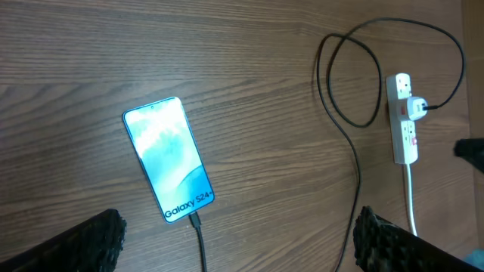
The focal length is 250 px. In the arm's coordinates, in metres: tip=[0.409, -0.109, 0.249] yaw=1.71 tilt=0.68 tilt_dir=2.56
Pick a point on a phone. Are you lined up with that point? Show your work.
Phone: at (156, 125)
Where the gripper would land if lowered vertically: (150, 168)
Gap right in the image: about 0.007 m
Gap up in the image: about 0.057 m
Image right, in the arm's axes = (cos(yaw), sin(yaw)) = (cos(1.71), sin(1.71)) = (-0.139, 0.990)
Image up, in the arm's axes = (-sin(yaw), cos(yaw)) = (-0.990, -0.139)
Move = gap right * image right + gap up * image up = 0.007 * (-0.139, 0.990) + 0.057 * (-0.990, -0.139) = (-0.057, -0.001) m
Target = tip + move = (0.409, -0.109) + (-0.057, -0.001) = (0.352, -0.110) m
Distance to move = sqrt((-0.057)^2 + (-0.001)^2) = 0.057 m
Lined up (within 0.02 m)? 0.057 >= 0.02, so no
